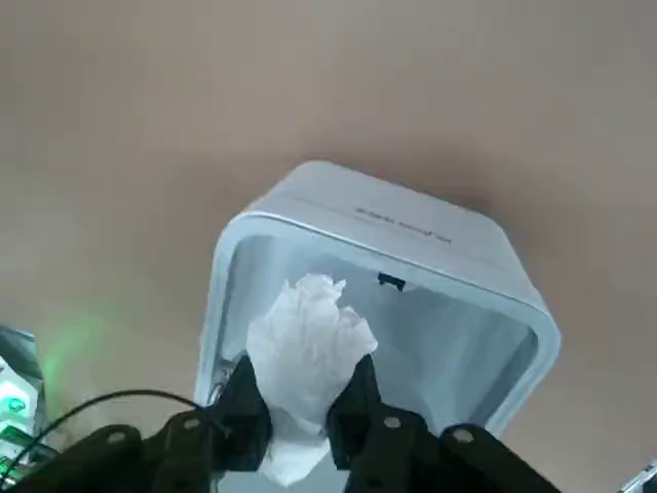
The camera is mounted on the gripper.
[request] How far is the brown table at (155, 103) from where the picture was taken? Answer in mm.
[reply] 265
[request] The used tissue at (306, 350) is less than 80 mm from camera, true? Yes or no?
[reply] No.
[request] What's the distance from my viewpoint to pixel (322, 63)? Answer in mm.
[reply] 234
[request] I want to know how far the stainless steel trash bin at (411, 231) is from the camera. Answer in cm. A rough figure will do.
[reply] 19
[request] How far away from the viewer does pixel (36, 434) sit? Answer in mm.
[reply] 447
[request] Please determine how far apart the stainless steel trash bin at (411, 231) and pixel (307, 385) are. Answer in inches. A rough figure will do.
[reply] 4
